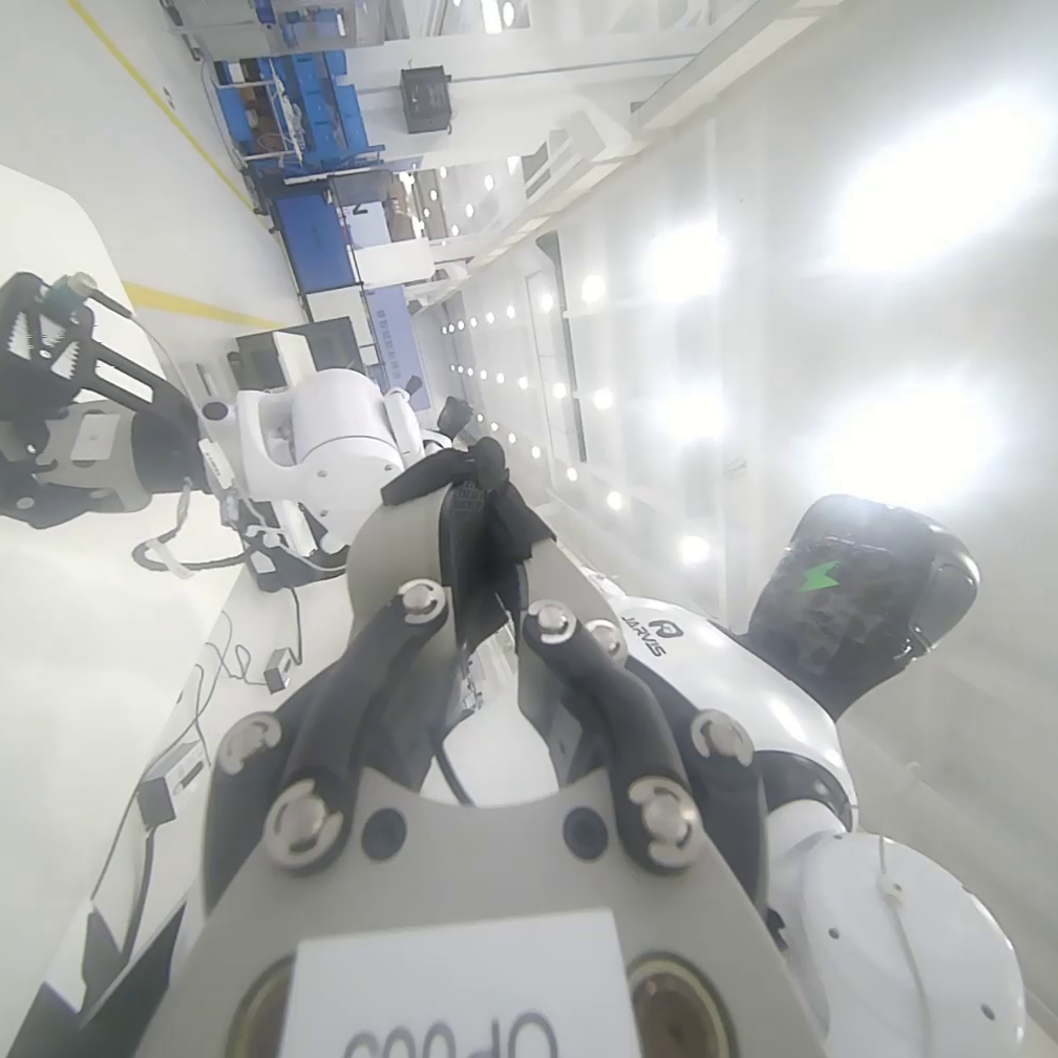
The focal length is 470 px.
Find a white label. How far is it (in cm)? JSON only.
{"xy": [469, 982], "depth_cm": 5.0}
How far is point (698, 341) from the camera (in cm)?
466.7
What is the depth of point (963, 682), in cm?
314.5
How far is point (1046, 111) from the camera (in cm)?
245.4
